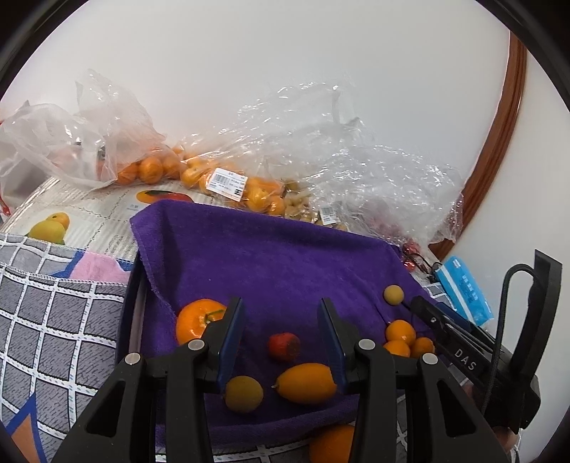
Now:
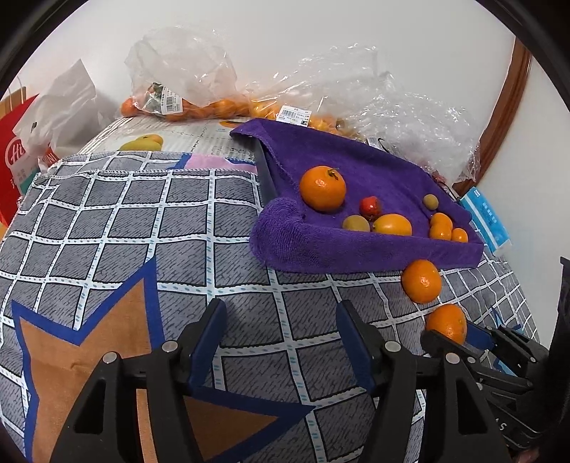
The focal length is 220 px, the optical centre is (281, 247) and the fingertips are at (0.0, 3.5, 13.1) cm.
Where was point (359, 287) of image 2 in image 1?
[238, 461]
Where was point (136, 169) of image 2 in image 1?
[33, 269]
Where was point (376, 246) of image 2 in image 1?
[251, 438]
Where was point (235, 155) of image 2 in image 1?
[131, 252]
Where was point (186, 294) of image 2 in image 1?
[56, 438]
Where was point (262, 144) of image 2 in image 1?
[142, 255]
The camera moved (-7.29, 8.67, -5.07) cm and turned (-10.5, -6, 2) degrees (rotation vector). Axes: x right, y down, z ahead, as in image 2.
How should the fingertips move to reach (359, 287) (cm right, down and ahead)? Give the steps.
Match in image 1: (238, 461)
Lens distortion: too large to triangulate
Estimated depth ≈ 16.0 cm
Right of the camera ≈ 6.0 cm
Down from the camera ≈ 3.0 cm
Offset = (right, down, depth) − fingertips = (6.0, 3.0, 16.0) − (0.0, 3.5, 13.1) = (6.0, -0.5, 2.9) cm
Between the fingers? no
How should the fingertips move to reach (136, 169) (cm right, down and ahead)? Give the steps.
Match in image 1: (33, 269)
Lens distortion: too large to triangulate
Estimated depth ≈ 17.7 cm
Right of the camera ≈ -14.7 cm
Down from the camera ≈ -8.0 cm
Offset = (right, down, depth) − fingertips = (-14.7, -8.0, 17.7) − (0.0, 3.5, 13.1) = (-14.7, -11.5, 4.6) cm
Between the fingers? no
